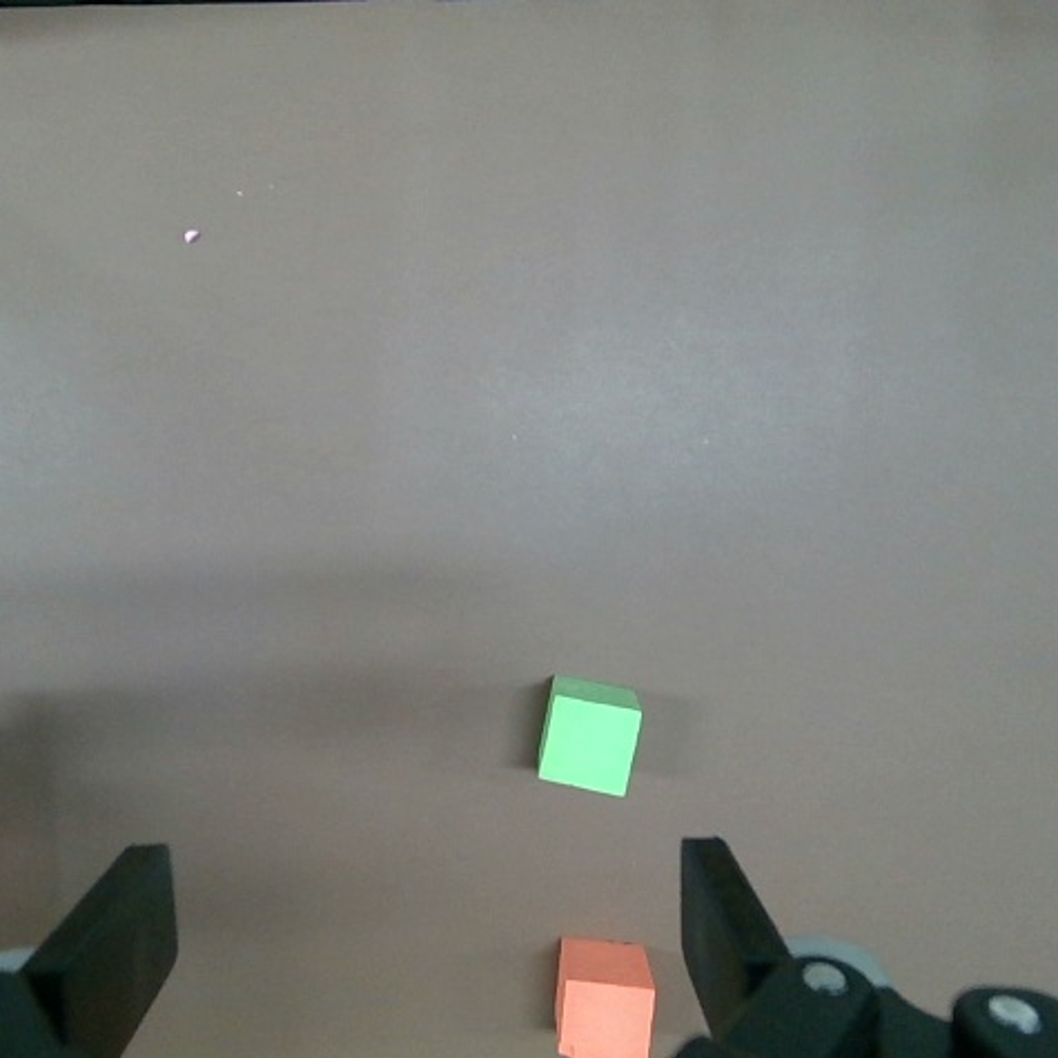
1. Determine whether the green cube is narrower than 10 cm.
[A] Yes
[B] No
A
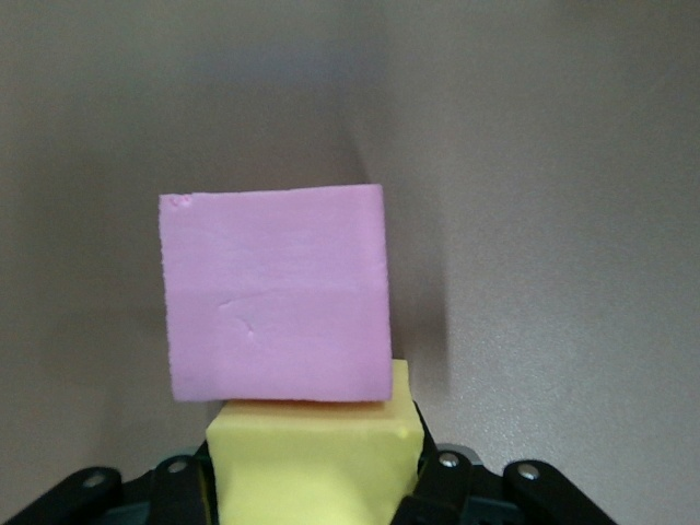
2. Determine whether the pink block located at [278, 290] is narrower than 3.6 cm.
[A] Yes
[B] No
B
